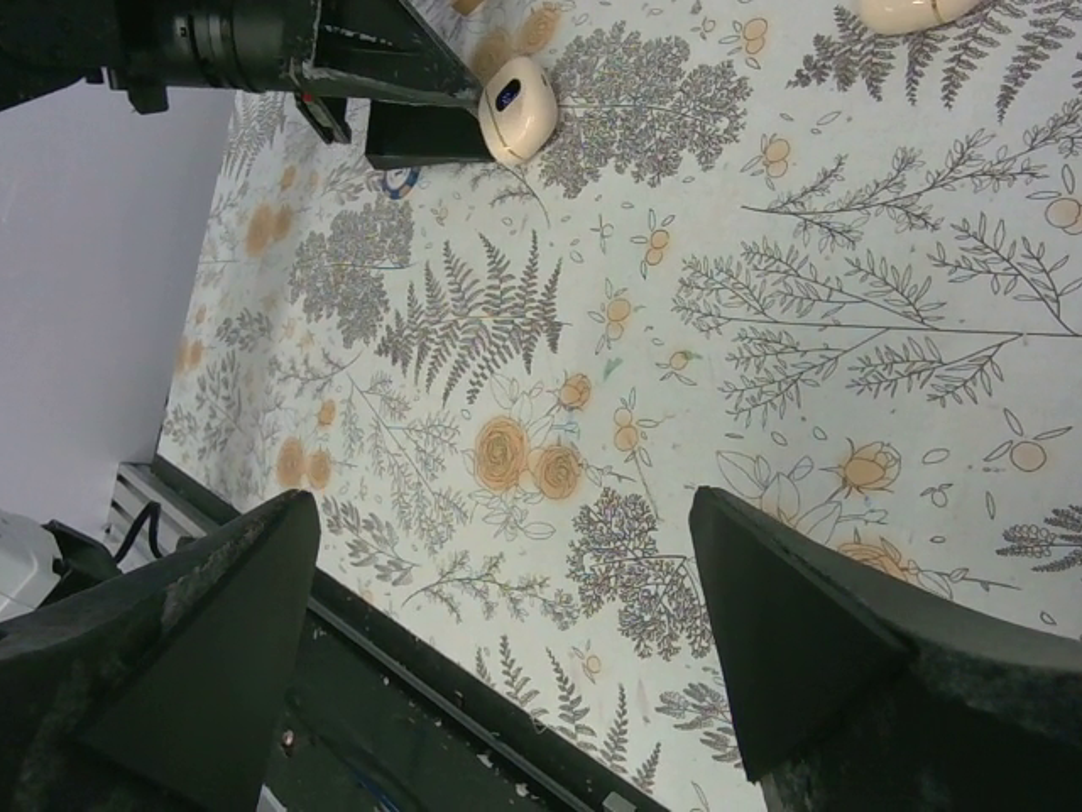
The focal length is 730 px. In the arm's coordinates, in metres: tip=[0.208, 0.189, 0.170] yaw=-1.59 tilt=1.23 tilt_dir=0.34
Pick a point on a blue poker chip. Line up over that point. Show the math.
Blue poker chip: pixel (398, 185)
Where the gripper would land: (829, 531)
Offset right in the picture ≈ -0.256 m
Offset up in the picture ≈ 0.234 m
Picture right, in the arm's axes = (cos(yaw), sin(yaw)) = (cos(-1.59), sin(-1.59)) = (-0.019, -1.000)
Picture up, in the arm's axes = (-sin(yaw), cos(yaw)) = (1.000, -0.019)
Move = offset right × picture right + offset up × picture up = -0.256 × (-0.019, -1.000) + 0.234 × (1.000, -0.019) = (0.239, 0.252) m
New position = tip + move = (0.208, 0.189) + (0.239, 0.252) = (0.447, 0.441) m
Length of the move = √(0.239² + 0.252²) = 0.347 m
Lined up already (within 0.02 m)? 0.347 ≥ 0.02, so no
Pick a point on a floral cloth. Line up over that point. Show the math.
Floral cloth: pixel (825, 291)
Where the gripper would land: (829, 531)
Offset right in the picture ≈ 0.007 m
Offset up in the picture ≈ 0.089 m
Picture right, in the arm's axes = (cos(yaw), sin(yaw)) = (cos(-1.59), sin(-1.59)) = (-0.019, -1.000)
Picture up, in the arm's axes = (-sin(yaw), cos(yaw)) = (1.000, -0.019)
Move = offset right × picture right + offset up × picture up = 0.007 × (-0.019, -1.000) + 0.089 × (1.000, -0.019) = (0.089, -0.009) m
New position = tip + move = (0.208, 0.189) + (0.089, -0.009) = (0.297, 0.180) m
Length of the move = √(0.089² + (-0.009)²) = 0.089 m
Lined up already (within 0.02 m)? 0.089 ≥ 0.02, so no
